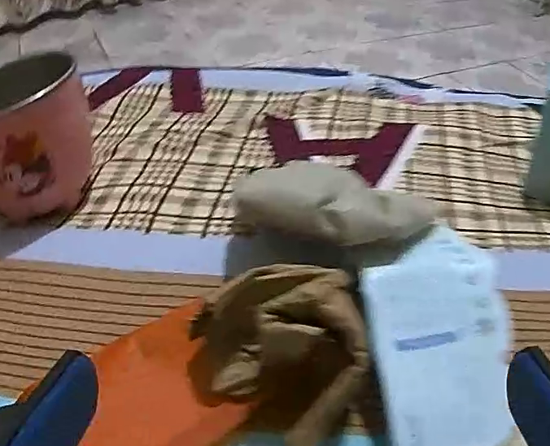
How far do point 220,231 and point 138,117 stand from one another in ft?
0.42

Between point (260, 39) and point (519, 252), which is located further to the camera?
point (260, 39)

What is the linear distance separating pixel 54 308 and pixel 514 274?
211 mm

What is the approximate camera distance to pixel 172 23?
1820 millimetres

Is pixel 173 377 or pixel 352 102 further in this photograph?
pixel 352 102

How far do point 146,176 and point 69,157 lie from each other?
51 mm

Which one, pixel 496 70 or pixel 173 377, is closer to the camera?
pixel 173 377

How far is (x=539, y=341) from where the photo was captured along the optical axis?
188 mm

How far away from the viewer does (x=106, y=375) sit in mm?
172

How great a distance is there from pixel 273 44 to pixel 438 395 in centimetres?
160.9

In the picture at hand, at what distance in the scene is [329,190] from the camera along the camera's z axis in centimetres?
17.4

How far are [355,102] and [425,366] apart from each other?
21.6cm

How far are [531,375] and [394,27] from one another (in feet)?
6.23

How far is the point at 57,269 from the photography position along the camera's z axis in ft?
0.73

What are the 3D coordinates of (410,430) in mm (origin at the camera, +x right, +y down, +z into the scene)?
(44, 69, 152)

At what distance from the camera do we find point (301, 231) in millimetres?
171

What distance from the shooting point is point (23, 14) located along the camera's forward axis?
1.82 metres

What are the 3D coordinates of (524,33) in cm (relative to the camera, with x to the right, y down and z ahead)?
(103.1, -79.0, 180.5)

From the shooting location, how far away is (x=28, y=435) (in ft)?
0.25

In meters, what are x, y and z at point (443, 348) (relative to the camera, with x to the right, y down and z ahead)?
(0.058, 0.044, 0.164)

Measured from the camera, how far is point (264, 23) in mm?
1776

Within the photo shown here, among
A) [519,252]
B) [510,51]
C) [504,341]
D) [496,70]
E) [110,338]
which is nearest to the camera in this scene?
[504,341]

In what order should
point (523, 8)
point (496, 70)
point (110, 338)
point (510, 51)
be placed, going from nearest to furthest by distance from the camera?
point (110, 338) → point (496, 70) → point (510, 51) → point (523, 8)
